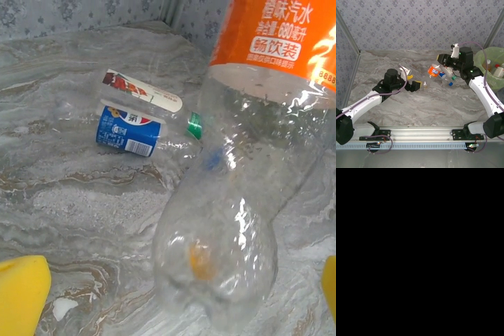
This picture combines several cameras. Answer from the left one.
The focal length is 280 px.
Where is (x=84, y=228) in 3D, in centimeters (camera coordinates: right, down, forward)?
(-9.5, 6.9, 31.5)

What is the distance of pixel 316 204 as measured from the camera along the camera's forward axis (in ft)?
1.517

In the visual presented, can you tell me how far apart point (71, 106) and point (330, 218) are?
46.1 cm

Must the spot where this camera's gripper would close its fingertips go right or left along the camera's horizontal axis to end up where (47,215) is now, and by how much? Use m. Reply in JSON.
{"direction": "left", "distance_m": 0.140}

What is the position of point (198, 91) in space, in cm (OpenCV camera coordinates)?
(6.3, -15.9, 56.7)

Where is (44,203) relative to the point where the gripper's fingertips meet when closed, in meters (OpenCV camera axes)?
(-0.147, 0.005, 0.228)

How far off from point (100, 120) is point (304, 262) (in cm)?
33.9

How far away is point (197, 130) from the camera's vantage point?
0.428 meters

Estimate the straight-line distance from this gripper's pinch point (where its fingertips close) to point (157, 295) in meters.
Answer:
0.226

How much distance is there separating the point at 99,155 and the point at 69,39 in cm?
29.6

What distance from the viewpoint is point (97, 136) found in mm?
361

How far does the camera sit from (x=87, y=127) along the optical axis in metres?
0.414

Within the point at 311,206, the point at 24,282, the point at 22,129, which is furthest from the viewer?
the point at 311,206

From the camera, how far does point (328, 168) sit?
21.38 inches

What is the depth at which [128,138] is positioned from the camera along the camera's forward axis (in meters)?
0.359

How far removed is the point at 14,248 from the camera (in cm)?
28.1

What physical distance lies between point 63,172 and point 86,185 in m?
0.034

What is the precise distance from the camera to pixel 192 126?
424 mm

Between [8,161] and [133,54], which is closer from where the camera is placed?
[8,161]

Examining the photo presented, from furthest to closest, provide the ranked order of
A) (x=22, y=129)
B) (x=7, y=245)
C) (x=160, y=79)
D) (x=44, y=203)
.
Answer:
(x=160, y=79)
(x=22, y=129)
(x=44, y=203)
(x=7, y=245)

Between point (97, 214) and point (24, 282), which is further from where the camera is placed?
point (97, 214)

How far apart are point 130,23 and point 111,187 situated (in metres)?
0.507

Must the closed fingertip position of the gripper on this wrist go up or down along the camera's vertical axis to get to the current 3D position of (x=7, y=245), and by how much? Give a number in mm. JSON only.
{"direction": "down", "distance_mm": 43}

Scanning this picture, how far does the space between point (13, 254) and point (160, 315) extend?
0.160 metres

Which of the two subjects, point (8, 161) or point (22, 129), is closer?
point (8, 161)

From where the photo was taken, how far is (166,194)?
38.0cm

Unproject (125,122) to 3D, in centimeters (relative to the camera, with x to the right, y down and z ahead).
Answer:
(-5.4, -5.9, 35.5)
